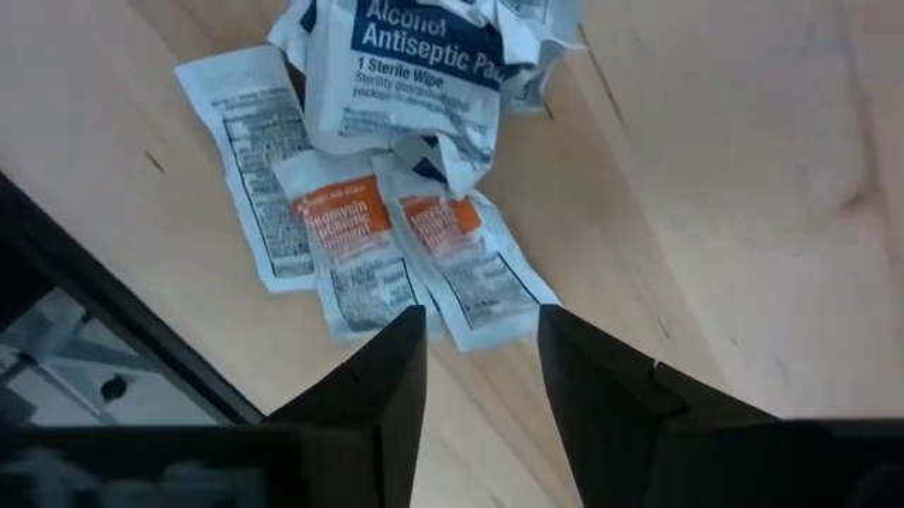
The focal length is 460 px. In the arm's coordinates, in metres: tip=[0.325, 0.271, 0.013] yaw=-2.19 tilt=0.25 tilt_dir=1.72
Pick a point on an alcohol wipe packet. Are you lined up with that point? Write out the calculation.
Alcohol wipe packet: at (411, 64)
Where the gripper would land: (496, 320)
Gap right in the image ≈ -0.018 m
Gap up in the image ≈ 0.058 m
Image right, in the arm's axes = (cos(yaw), sin(yaw)) = (cos(-2.19), sin(-2.19)) = (-0.580, -0.814)
Image up, in the arm's axes = (-sin(yaw), cos(yaw)) = (0.814, -0.580)
Move = gap right × image right + gap up × image up = -0.018 × (-0.580, -0.814) + 0.058 × (0.814, -0.580) = (0.058, -0.019) m
Target = tip + move = (0.325, 0.271) + (0.058, -0.019) = (0.383, 0.252) m
Distance to move = √(0.058² + (-0.019)²) = 0.061 m
Lined up (within 0.02 m)? 0.061 ≥ 0.02, so no
